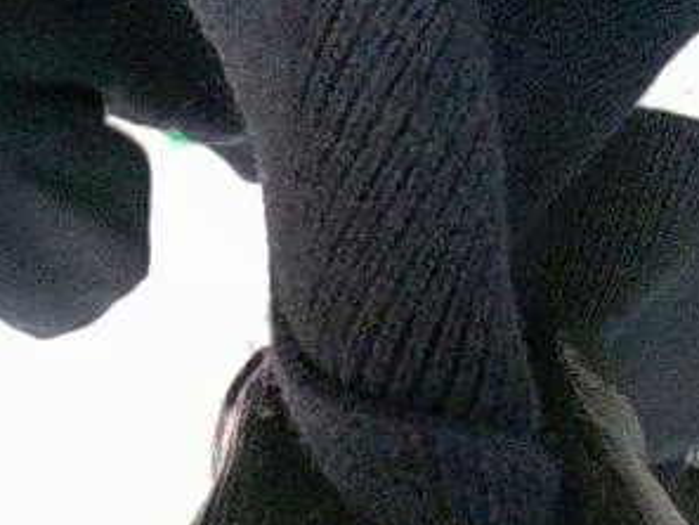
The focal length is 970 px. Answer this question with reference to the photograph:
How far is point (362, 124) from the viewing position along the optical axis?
5.7 cm

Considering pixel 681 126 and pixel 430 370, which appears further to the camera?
pixel 681 126

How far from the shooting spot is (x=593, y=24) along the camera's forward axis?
0.251 feet

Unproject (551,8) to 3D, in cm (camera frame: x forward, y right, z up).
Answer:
(7.4, 1.5, 1.9)

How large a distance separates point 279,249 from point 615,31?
0.034 meters

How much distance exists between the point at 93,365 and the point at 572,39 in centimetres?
63.6

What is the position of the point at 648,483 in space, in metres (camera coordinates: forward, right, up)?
(0.063, 0.020, -0.015)

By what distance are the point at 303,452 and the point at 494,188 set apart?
22mm

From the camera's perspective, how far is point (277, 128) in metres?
0.061

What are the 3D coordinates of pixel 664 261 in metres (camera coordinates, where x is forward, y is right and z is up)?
(0.107, 0.035, 0.000)

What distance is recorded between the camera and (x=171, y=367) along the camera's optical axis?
66.3 centimetres

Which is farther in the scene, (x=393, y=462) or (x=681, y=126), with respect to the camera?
(x=681, y=126)

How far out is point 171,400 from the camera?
2.174ft

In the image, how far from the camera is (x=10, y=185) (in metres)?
0.142

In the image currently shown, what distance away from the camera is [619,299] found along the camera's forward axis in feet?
0.338

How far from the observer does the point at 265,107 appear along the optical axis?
0.061 meters

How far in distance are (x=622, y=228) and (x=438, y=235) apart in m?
0.051

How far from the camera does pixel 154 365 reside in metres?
0.665

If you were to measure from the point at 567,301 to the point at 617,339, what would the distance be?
0.057ft
